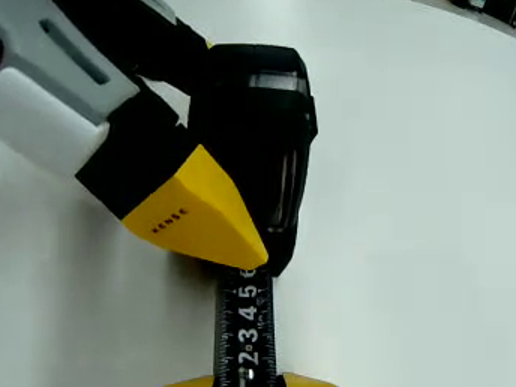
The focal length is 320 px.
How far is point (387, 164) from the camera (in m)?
0.191
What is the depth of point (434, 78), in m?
0.257
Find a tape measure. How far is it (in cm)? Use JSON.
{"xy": [243, 374], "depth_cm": 11.0}
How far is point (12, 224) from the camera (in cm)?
16.7
